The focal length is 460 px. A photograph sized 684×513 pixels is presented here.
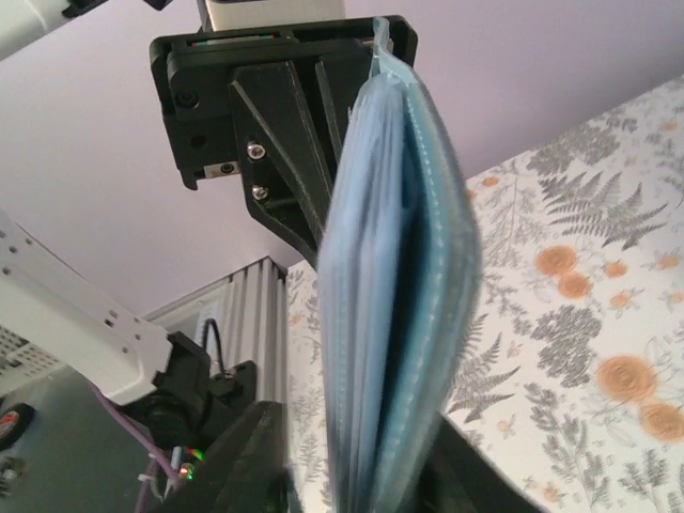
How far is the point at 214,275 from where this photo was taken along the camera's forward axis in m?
0.768

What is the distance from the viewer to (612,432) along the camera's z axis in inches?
13.61

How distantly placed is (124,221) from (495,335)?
552mm

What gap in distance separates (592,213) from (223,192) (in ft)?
1.581

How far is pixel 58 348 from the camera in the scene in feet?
1.222

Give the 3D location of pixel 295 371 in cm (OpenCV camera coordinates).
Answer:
(-5.6, 13.8, 55.2)

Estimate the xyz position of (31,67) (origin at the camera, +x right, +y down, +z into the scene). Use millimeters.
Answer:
(-375, -228, 548)

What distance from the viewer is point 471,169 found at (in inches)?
26.89

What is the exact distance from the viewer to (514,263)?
504 mm

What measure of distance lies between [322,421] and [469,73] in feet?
1.529

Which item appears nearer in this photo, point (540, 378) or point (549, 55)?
point (540, 378)

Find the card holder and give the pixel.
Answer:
(403, 288)

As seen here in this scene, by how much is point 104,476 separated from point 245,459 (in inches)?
25.19

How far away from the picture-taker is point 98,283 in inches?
29.96

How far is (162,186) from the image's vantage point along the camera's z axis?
65.9 cm

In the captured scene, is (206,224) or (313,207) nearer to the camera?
(313,207)

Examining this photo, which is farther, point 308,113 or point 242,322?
point 242,322

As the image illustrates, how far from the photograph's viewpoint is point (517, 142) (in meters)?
0.661
